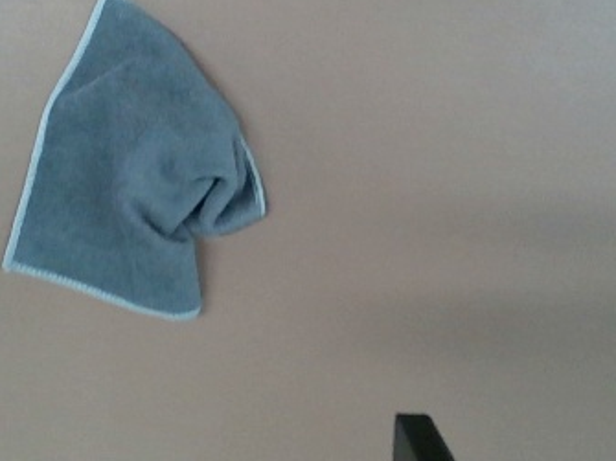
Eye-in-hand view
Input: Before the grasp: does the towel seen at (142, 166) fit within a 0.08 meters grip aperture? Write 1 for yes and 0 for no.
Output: 0
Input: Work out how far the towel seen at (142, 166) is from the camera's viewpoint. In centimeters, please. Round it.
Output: 49 centimeters
